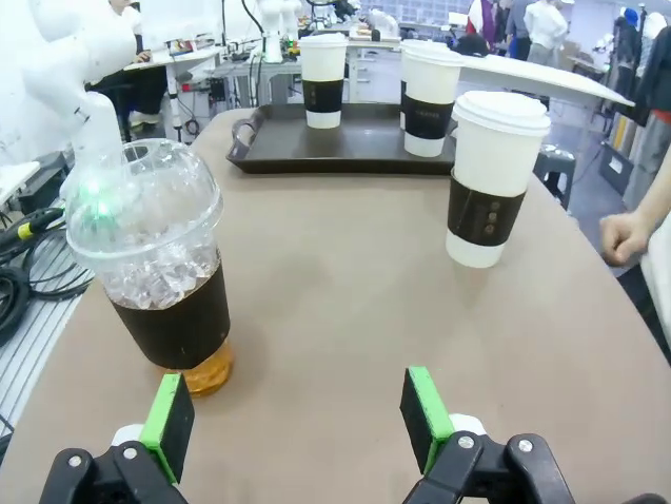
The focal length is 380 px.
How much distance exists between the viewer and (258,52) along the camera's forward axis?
6.772ft

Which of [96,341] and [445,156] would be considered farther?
[445,156]

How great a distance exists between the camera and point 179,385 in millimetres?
108

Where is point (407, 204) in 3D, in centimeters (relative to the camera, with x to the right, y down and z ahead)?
(9.1, -6.1, 47.7)

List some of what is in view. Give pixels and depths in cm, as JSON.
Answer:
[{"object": "iced coffee", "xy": [157, 273], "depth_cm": 17.2}]

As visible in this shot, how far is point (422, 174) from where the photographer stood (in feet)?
1.78

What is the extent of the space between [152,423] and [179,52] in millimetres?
2413

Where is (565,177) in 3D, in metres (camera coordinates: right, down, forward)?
(1.425, -0.471, 2.040)

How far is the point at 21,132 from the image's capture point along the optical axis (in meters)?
2.03

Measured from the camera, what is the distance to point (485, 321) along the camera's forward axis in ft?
1.04

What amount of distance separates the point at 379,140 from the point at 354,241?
296 mm

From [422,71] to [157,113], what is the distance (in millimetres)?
2961

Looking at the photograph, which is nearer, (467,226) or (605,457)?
(605,457)

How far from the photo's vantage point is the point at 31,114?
6.805ft

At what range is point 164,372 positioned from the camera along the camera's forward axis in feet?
0.89

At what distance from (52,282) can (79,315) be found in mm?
356

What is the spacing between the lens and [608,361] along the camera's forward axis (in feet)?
0.89

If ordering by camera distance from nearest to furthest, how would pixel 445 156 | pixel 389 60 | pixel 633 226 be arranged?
1. pixel 633 226
2. pixel 445 156
3. pixel 389 60
